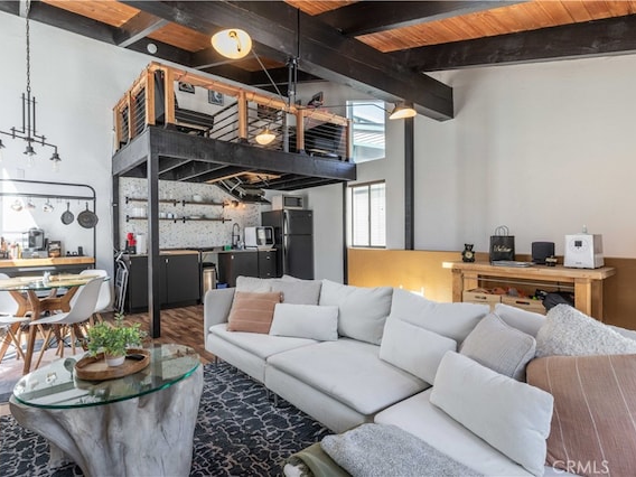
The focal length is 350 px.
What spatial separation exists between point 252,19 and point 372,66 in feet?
4.87

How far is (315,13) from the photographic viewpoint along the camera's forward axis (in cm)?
334

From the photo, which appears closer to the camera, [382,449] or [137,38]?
[382,449]

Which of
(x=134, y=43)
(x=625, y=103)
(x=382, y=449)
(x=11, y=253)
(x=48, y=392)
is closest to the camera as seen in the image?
(x=382, y=449)

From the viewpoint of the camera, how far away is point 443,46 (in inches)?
165

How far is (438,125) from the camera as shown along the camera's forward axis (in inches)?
217

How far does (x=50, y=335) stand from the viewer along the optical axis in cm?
339

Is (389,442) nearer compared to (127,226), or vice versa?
(389,442)

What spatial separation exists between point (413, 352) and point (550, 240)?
3.41 m

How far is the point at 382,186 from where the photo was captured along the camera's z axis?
21.1 ft

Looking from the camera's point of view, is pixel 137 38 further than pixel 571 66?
Yes

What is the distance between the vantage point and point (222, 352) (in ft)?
9.92

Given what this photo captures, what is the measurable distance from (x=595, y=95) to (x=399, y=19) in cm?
272

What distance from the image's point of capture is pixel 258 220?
807cm

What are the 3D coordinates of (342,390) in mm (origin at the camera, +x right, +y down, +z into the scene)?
(131, 847, 1952)

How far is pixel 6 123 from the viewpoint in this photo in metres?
5.07

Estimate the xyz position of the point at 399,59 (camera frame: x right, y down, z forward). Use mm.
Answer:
(962, -2133, 4205)

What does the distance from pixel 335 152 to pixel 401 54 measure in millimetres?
2389

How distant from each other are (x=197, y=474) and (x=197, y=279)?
465 centimetres

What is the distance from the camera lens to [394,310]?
256 centimetres

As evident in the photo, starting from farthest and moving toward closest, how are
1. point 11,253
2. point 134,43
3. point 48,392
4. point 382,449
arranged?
1. point 134,43
2. point 11,253
3. point 48,392
4. point 382,449

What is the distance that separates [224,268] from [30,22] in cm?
507

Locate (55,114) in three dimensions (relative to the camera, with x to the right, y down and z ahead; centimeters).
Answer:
(-426, -201, 545)
